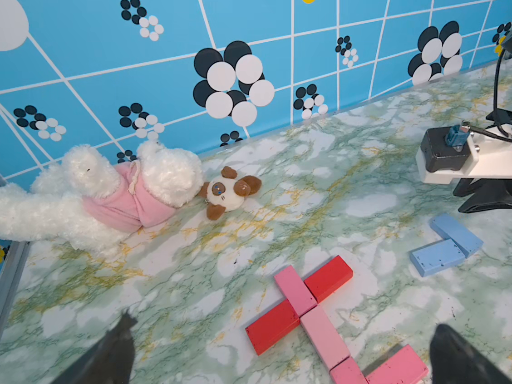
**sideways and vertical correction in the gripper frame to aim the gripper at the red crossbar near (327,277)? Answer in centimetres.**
7.0 cm right, 21.8 cm down

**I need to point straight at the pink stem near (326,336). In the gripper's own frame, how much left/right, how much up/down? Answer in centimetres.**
5.8 cm right, 23.5 cm down

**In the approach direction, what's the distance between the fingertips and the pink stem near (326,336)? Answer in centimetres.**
around 17.0 cm

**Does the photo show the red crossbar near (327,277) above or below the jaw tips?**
above

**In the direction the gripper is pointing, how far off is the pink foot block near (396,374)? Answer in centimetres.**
around 13.1 cm

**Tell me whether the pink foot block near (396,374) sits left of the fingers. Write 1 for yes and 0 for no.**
0

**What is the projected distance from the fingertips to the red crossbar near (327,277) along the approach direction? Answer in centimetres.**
around 23.9 cm

